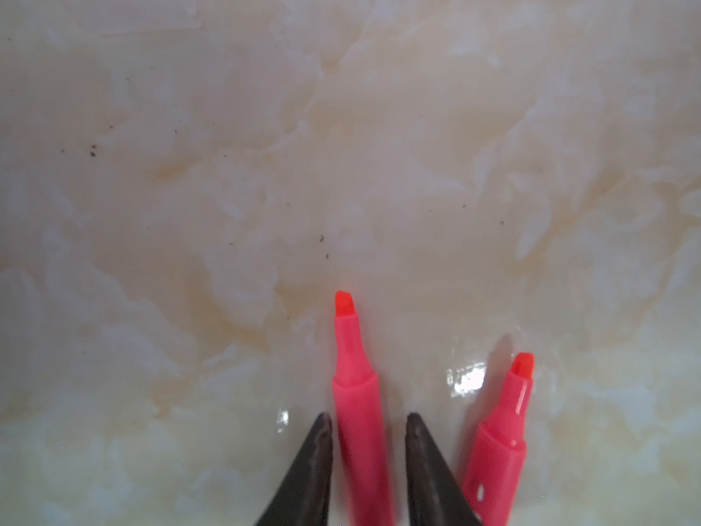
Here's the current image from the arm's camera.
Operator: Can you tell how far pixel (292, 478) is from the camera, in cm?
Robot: 6.8
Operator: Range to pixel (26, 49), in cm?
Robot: 10.5
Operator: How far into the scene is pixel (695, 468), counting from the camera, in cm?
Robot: 9.4
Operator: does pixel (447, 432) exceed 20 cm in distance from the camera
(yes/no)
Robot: No.
